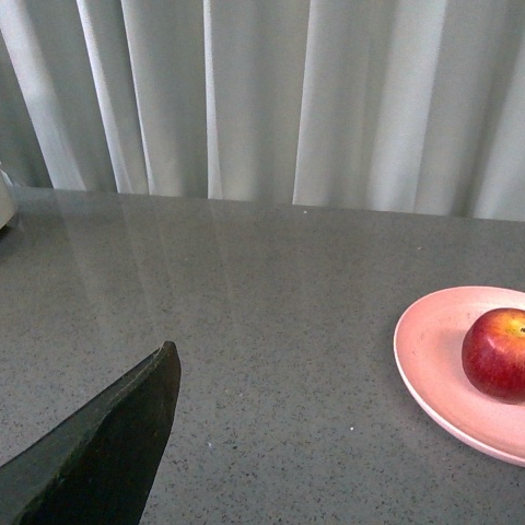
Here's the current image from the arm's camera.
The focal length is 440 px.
<question>Would the apple be in the half of this photo touching the neighbouring image if the neighbour went on the left?</question>
<answer>No.</answer>
<question>Should a centred tool travel towards or away from the left side of the frame to grab the apple?</question>
<answer>Away from.</answer>
